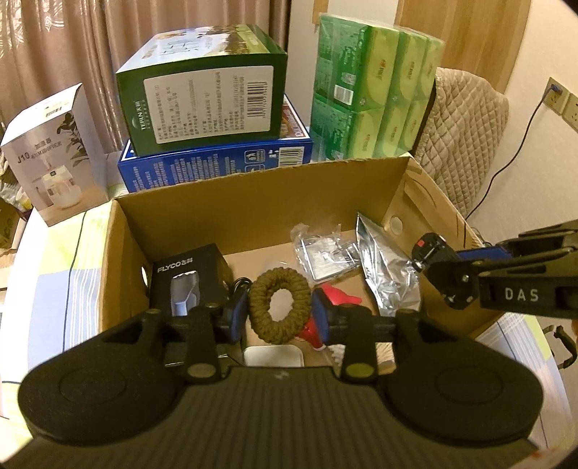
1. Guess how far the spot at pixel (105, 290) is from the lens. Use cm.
16.1 cm
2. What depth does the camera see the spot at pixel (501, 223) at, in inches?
27.5 in
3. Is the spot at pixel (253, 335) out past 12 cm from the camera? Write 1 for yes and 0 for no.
1
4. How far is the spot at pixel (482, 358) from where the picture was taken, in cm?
5.2 cm
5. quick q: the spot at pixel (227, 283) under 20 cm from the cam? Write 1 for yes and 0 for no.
0
